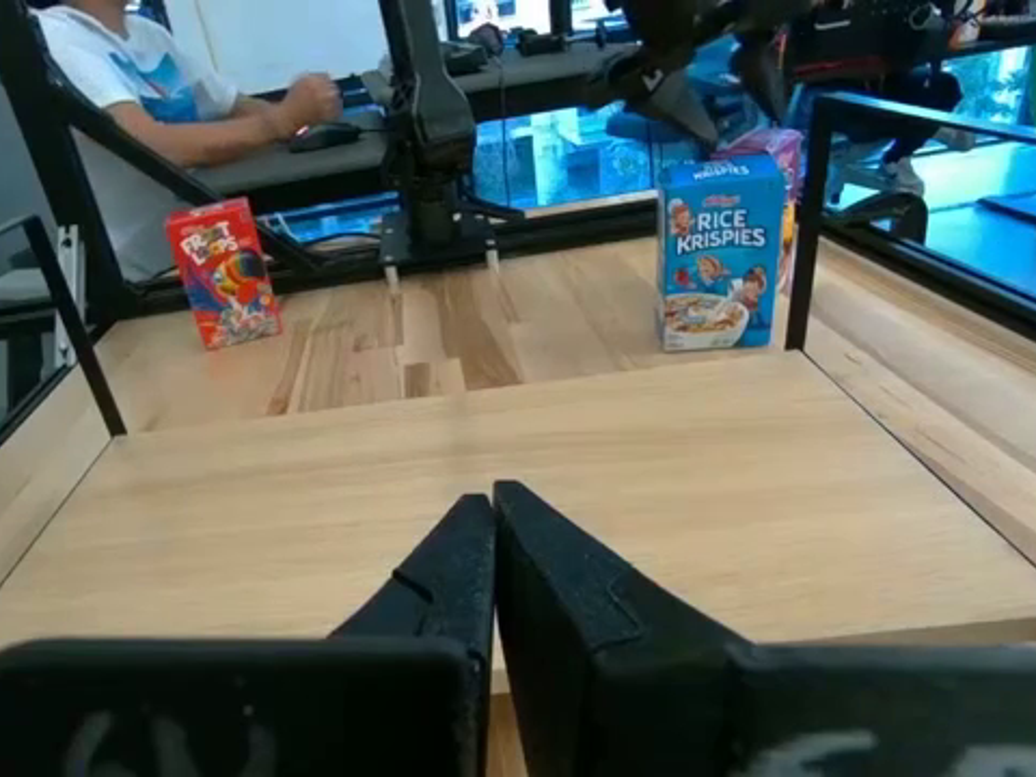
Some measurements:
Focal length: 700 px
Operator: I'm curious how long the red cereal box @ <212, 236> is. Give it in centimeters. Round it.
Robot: 12 centimetres
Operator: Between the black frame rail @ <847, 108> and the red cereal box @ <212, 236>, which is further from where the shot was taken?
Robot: the red cereal box
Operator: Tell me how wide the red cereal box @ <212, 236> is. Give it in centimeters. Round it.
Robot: 7 centimetres
